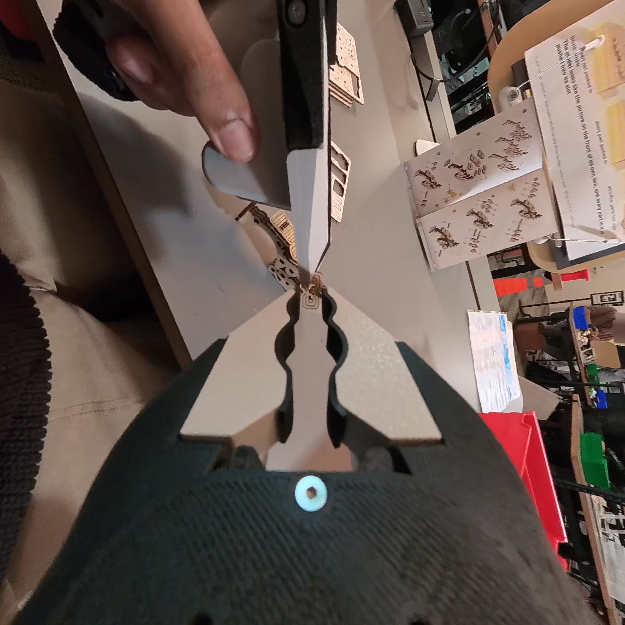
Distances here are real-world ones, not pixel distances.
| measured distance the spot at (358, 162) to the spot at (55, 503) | 42.1 cm |
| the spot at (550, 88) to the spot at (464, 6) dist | 174.9 cm |
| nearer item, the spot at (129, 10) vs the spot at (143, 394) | the spot at (129, 10) |
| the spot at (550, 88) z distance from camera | 33.0 cm |
